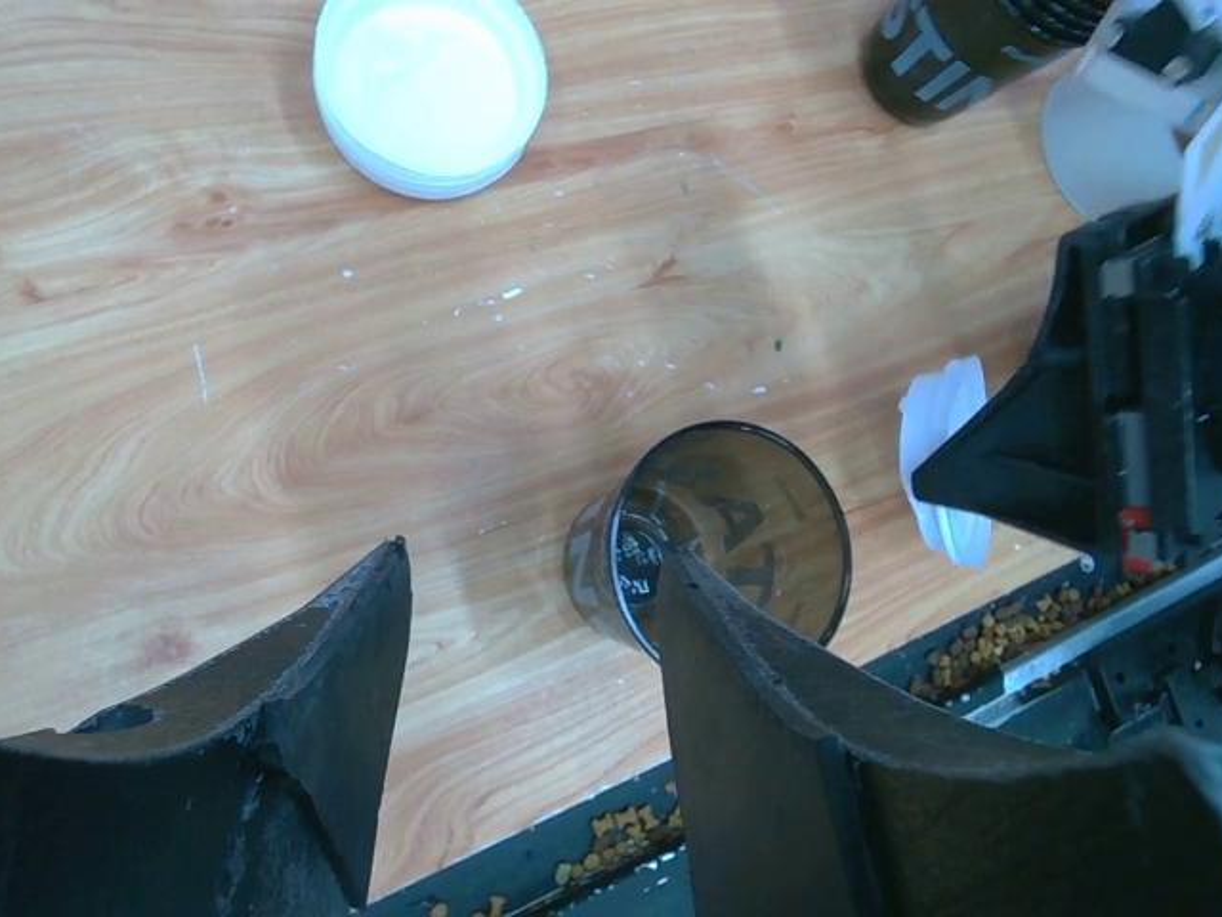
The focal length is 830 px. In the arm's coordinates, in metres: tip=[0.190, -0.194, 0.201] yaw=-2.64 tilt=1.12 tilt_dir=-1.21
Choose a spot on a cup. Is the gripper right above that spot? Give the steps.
Cup: at (713, 535)
Going straight down, the gripper lands at: (401, 606)
Offset right in the image ≈ 0.124 m
Offset up in the image ≈ 0.030 m
Image right, in the arm's axes = (cos(yaw), sin(yaw)) = (cos(-2.64), sin(-2.64)) = (-0.877, -0.481)
Image up, in the arm's axes = (-sin(yaw), cos(yaw)) = (0.481, -0.877)
Move = offset right × image right + offset up × image up = 0.124 × (-0.877, -0.481) + 0.030 × (0.481, -0.877) = (-0.094, -0.086) m
Target = tip + move = (0.190, -0.194) + (-0.094, -0.086) = (0.096, -0.280) m
Length of the move = √((-0.094)² + (-0.086)²) = 0.127 m
Lined up (within 0.02 m)? 0.127 ≥ 0.02, so no
